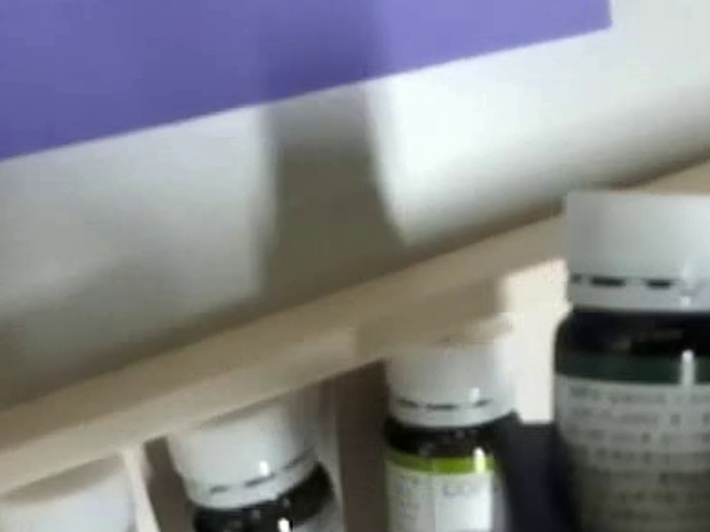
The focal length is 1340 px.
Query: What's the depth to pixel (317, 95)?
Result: I'd estimate 218 millimetres.
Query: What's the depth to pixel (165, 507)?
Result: I'd estimate 216 millimetres.
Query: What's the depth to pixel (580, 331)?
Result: I'd estimate 163 millimetres.
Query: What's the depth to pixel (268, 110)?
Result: I'd estimate 216 millimetres.
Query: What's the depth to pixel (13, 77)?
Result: I'd estimate 202 millimetres.
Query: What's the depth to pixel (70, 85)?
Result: I'd estimate 205 millimetres.
